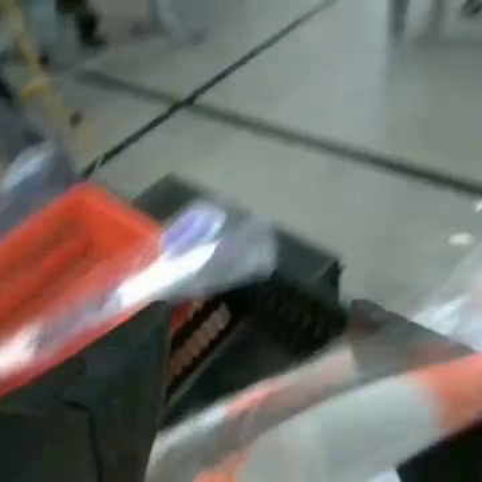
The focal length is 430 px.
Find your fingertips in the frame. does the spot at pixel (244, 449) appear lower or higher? lower
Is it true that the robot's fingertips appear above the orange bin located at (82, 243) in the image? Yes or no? no
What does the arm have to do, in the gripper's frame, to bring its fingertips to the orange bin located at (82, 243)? left 0.099 m, then down 0.044 m, then forward 0.171 m
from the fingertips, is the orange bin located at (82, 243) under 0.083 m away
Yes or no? no
